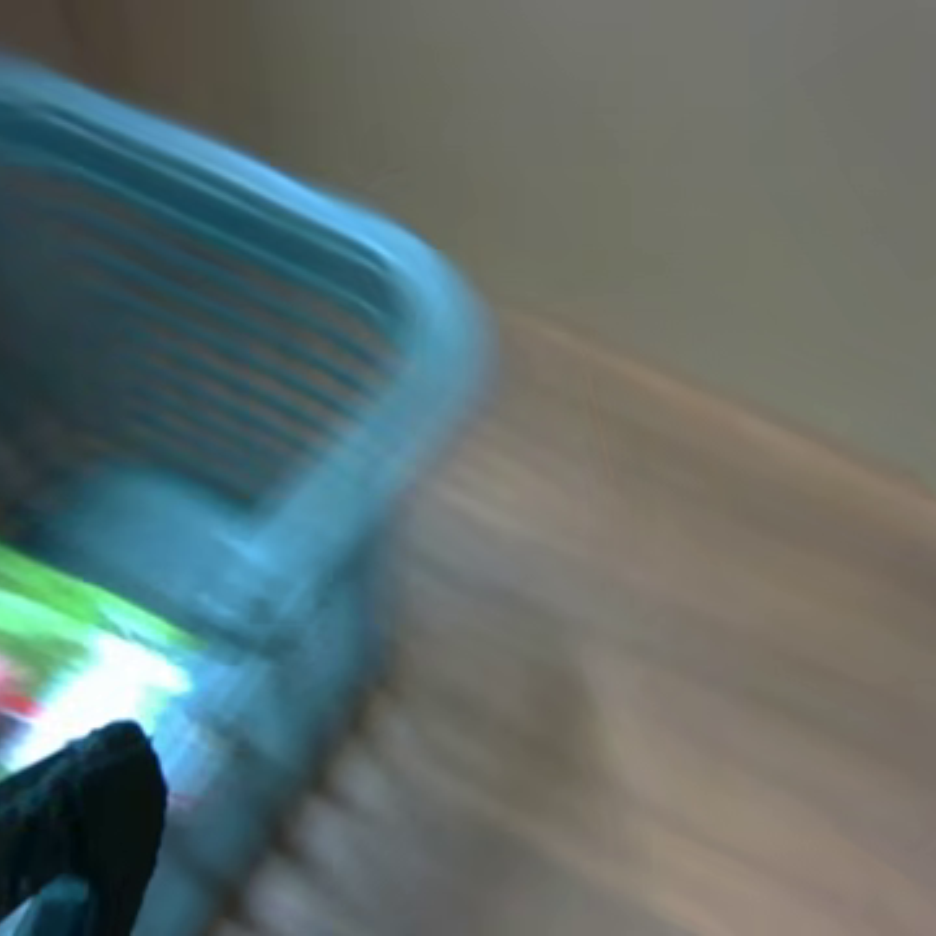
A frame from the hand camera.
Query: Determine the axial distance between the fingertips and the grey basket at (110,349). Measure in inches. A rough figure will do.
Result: approximately 14 inches
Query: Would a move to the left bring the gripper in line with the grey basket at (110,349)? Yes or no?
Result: yes
